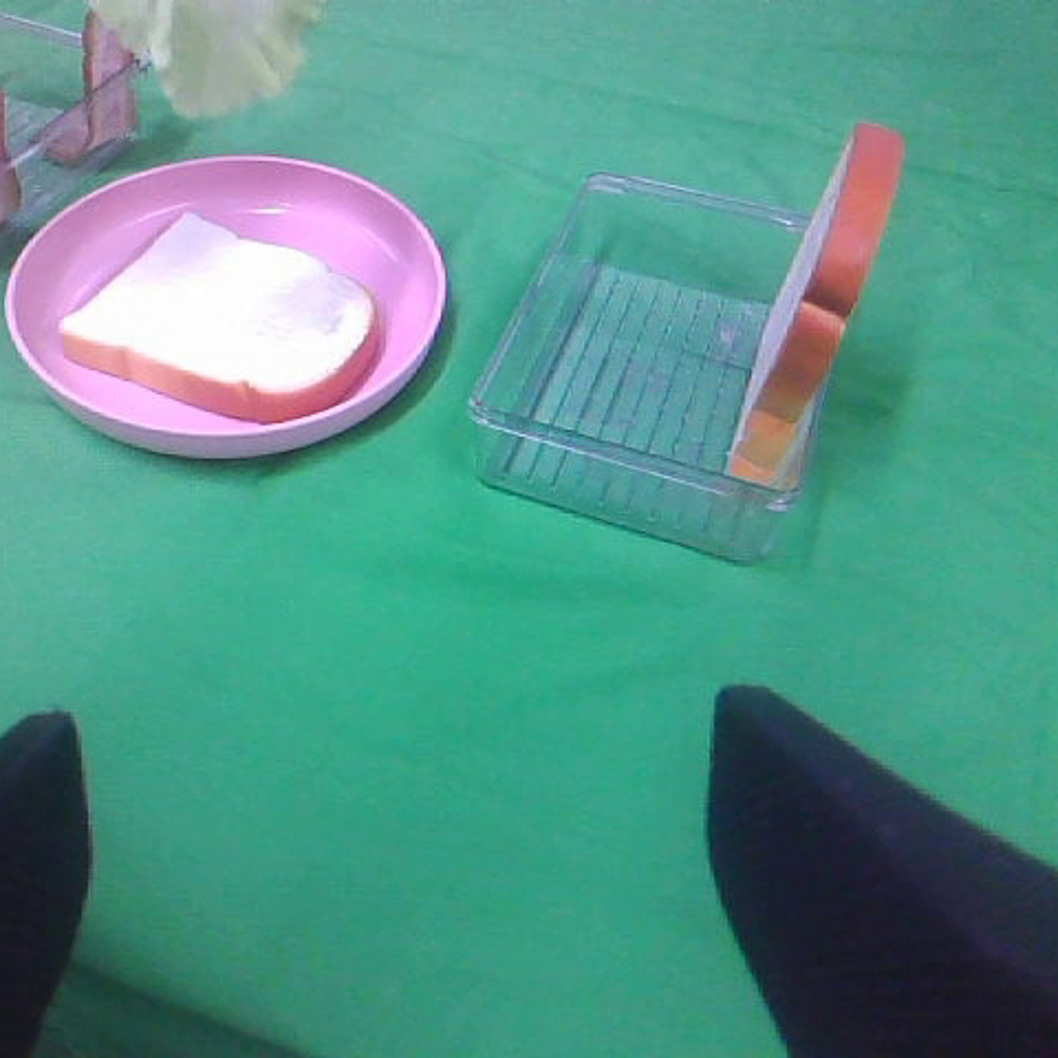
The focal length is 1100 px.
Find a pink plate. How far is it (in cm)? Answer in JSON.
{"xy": [325, 210], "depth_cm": 58.8}
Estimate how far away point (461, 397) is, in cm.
51.0
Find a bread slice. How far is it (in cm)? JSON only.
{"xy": [241, 329], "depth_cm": 50.1}
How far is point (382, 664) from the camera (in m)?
0.416
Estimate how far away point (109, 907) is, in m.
0.358
